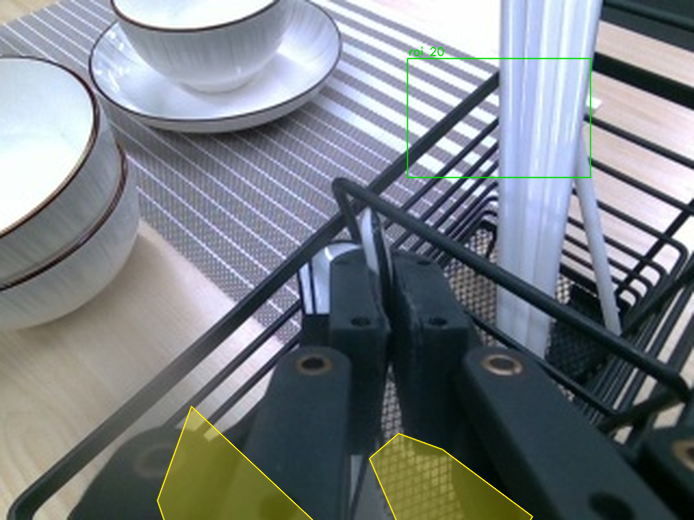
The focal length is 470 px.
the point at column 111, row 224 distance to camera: 204mm.
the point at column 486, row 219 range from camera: 290mm.
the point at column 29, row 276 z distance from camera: 181mm.
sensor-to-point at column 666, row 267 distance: 268mm.
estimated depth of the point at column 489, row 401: 63mm.
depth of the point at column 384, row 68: 380mm.
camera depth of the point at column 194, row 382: 224mm.
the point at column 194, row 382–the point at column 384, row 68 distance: 284mm.
